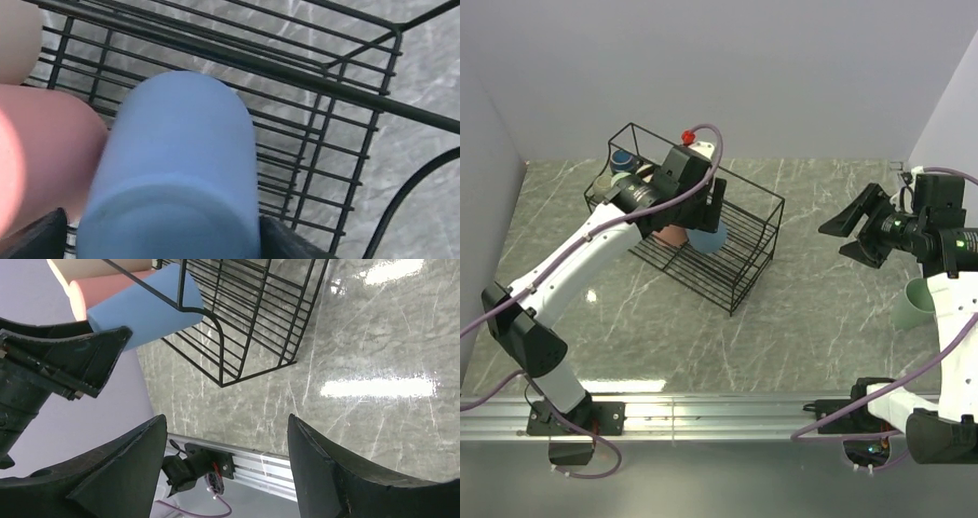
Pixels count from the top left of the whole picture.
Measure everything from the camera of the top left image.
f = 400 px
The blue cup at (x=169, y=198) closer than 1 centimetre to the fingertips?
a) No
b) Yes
a)
